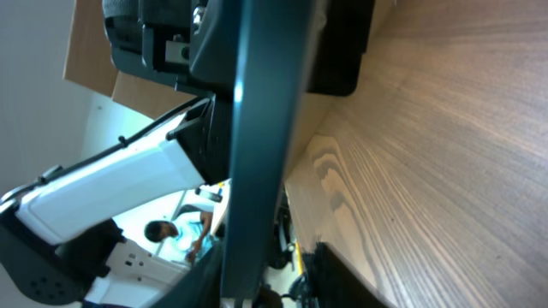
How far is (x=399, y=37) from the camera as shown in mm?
634

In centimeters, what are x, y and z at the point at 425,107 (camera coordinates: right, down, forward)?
(25.9, -7.7, 46.4)

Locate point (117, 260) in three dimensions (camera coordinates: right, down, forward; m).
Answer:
(-0.183, 0.128, 0.328)

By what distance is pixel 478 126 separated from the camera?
14.12 inches

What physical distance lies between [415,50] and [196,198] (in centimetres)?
257.5

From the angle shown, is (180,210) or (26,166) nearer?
(26,166)

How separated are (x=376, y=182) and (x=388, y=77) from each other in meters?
0.252

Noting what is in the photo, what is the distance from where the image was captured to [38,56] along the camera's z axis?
80.05 inches

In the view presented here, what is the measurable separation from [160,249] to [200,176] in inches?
118.02

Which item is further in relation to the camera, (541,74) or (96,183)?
(541,74)

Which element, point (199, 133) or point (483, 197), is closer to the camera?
point (199, 133)

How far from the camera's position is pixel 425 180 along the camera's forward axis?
40.3cm

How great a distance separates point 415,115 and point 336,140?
254 mm

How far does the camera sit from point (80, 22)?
73.4cm

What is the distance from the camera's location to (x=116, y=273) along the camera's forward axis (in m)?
0.319

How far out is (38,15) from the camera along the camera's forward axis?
1937mm

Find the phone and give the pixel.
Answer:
(256, 128)

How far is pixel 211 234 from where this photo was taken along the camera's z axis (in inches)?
101.65
